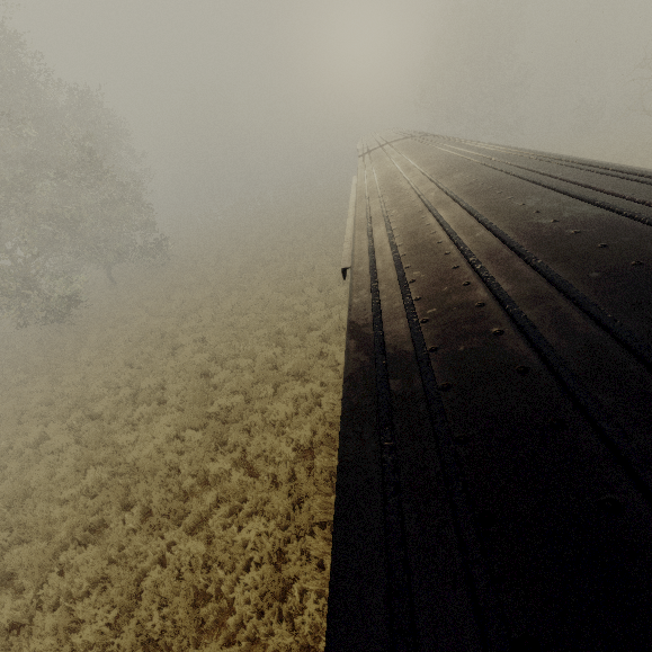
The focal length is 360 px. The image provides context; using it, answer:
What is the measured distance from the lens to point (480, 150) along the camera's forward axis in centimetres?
787

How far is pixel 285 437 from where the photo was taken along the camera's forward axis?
934 centimetres

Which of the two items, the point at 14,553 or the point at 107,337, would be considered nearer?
the point at 14,553

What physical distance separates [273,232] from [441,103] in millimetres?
24636

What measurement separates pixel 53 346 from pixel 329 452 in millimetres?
17749

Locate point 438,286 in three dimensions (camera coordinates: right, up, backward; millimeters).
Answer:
(821, 289, -2663)

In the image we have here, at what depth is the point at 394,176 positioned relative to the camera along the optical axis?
7.53 meters

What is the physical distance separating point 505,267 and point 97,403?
1391 cm

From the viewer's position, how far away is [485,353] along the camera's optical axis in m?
1.86

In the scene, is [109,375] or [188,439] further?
[109,375]

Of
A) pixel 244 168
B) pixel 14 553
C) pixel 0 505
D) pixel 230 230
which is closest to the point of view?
pixel 14 553

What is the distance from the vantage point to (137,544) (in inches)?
296

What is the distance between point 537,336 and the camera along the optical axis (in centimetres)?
177

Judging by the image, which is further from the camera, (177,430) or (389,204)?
(177,430)

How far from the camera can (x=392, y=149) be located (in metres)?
12.4

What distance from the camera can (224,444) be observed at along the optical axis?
32.6 ft

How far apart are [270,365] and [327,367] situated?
6.82 feet

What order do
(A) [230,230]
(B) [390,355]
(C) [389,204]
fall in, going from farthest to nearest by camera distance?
(A) [230,230] > (C) [389,204] > (B) [390,355]

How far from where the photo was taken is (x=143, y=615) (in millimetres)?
5993
